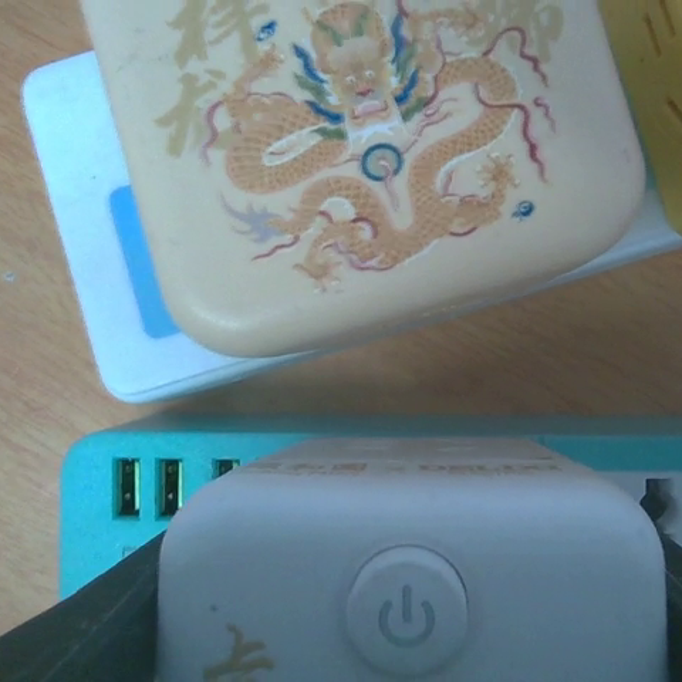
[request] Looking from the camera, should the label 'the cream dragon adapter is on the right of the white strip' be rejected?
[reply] no
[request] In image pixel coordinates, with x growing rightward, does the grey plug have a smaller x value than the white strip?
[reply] no
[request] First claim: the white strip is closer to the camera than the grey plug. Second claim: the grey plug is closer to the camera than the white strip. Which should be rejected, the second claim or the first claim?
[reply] the first claim
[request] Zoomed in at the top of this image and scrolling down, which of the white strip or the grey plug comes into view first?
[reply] the white strip
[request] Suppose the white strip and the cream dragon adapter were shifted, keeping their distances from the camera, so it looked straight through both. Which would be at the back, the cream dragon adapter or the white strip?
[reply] the white strip
